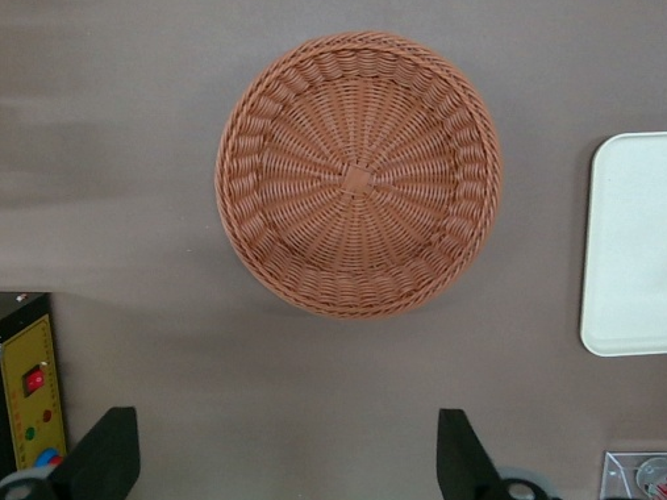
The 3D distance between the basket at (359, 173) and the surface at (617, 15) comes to 32.1 cm.
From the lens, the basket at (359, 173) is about 56.6 cm away.
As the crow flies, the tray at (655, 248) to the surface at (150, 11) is 62.9 cm.
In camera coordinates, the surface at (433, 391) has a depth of 64.1 cm.
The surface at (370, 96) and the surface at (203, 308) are 31.3 cm apart.
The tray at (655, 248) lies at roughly 60.0 cm from the camera.
